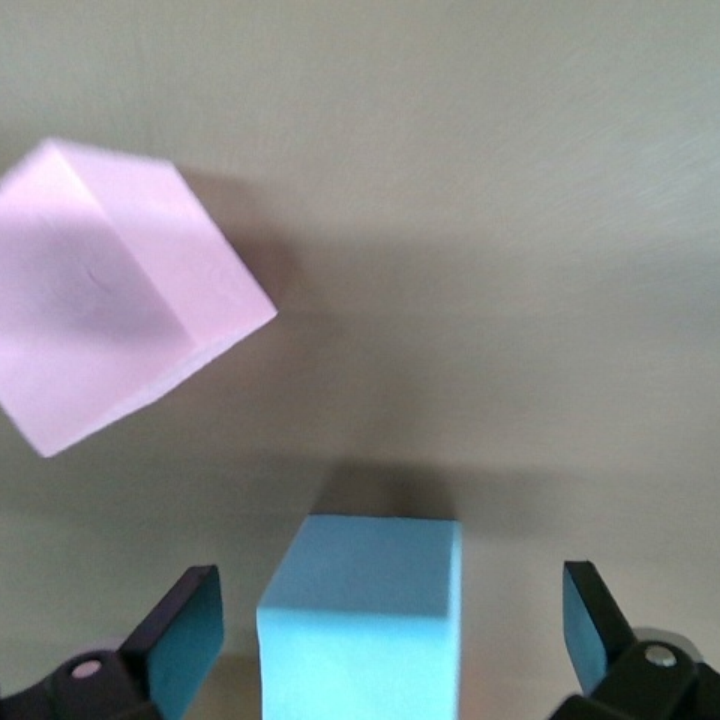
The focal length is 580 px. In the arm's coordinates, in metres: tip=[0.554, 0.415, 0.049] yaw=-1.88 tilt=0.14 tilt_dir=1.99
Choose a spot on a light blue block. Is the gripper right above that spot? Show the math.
Light blue block: at (365, 608)
Spot straight below the gripper: (416, 489)
Offset right in the picture ≈ -0.008 m
Offset up in the picture ≈ -0.010 m
Picture right, in the arm's axes = (cos(yaw), sin(yaw)) = (cos(-1.88), sin(-1.88)) = (-0.304, -0.953)
Picture up, in the arm's axes = (-sin(yaw), cos(yaw)) = (0.953, -0.304)
Move = offset right × picture right + offset up × picture up = -0.008 × (-0.304, -0.953) + (-0.010) × (0.953, -0.304) = (-0.007, 0.011) m
New position = tip + move = (0.554, 0.415) + (-0.007, 0.011) = (0.547, 0.426) m
Distance to move = √((-0.007)² + 0.011²) = 0.013 m
Lined up (within 0.02 m)? 0.013 < 0.02, so yes
